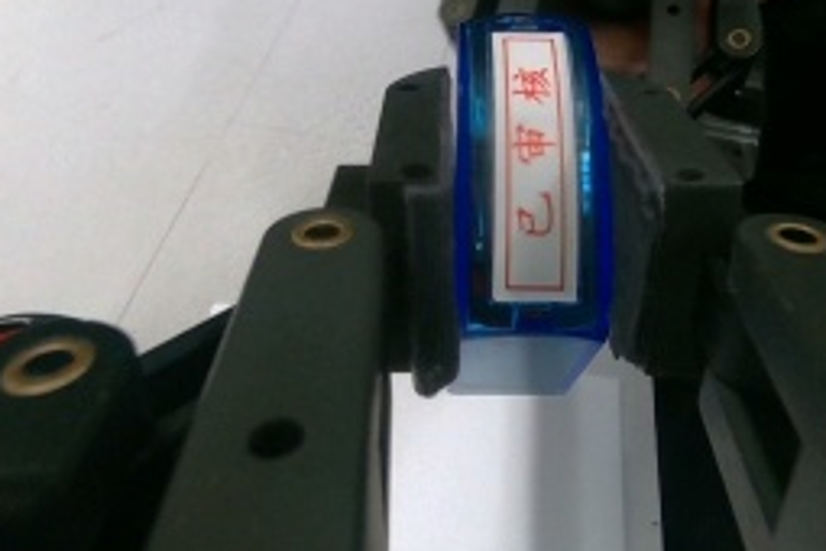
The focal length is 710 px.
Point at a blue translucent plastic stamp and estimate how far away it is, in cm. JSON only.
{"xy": [532, 176], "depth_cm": 9.9}
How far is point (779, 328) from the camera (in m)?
0.068
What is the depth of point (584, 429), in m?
0.250
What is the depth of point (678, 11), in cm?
17.2
